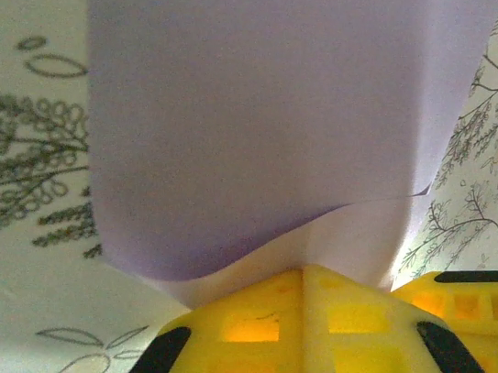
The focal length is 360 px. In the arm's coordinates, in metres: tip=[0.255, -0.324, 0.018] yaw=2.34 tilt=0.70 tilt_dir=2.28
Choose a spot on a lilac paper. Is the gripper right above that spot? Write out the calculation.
Lilac paper: pixel (282, 77)
Where the gripper would land: (298, 280)
Offset right in the image ≈ -0.002 m
Offset up in the image ≈ 0.055 m
Image right, in the arm's axes = (cos(yaw), sin(yaw)) = (cos(2.34), sin(2.34)) = (-0.696, 0.718)
Image up, in the arm's axes = (-sin(yaw), cos(yaw)) = (-0.718, -0.696)
Move = offset right · image right + offset up · image up = -0.002 · (-0.696, 0.718) + 0.055 · (-0.718, -0.696) = (-0.038, -0.040) m
Goal = tip + move = (0.255, -0.324) + (-0.038, -0.040) = (0.217, -0.364) m
Length of the move = √((-0.038)² + (-0.040)²) = 0.055 m
Lined up (within 0.02 m)? 0.055 ≥ 0.02, so no
